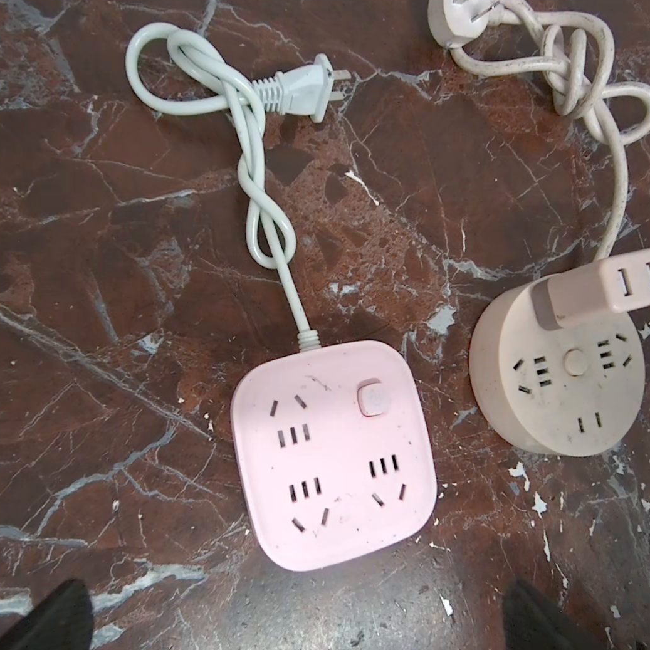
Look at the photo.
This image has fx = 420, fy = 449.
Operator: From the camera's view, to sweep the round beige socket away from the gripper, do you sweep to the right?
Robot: yes
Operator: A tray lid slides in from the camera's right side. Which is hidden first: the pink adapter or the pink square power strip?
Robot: the pink adapter
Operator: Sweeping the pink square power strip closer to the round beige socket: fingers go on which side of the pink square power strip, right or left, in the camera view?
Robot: left
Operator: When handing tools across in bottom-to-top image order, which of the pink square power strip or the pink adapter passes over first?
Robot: the pink square power strip
